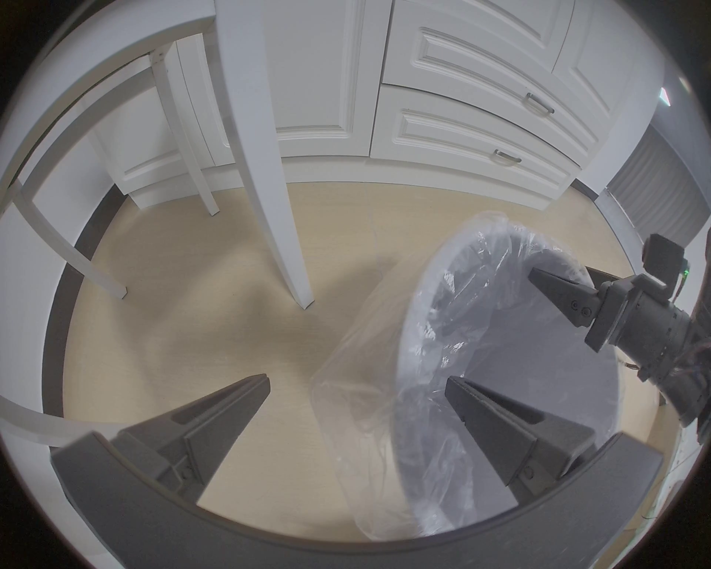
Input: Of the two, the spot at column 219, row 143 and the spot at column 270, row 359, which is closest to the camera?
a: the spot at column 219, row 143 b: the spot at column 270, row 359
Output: b
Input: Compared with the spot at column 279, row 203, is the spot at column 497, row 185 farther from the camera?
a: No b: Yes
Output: b
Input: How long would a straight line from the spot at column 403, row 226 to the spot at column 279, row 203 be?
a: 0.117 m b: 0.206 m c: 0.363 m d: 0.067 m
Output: c
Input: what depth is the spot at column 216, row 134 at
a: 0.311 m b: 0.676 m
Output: a
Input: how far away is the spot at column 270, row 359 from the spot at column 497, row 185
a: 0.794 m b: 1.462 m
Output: a
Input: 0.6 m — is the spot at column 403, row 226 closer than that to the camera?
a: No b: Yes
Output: b
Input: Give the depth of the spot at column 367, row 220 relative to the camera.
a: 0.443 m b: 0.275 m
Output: a
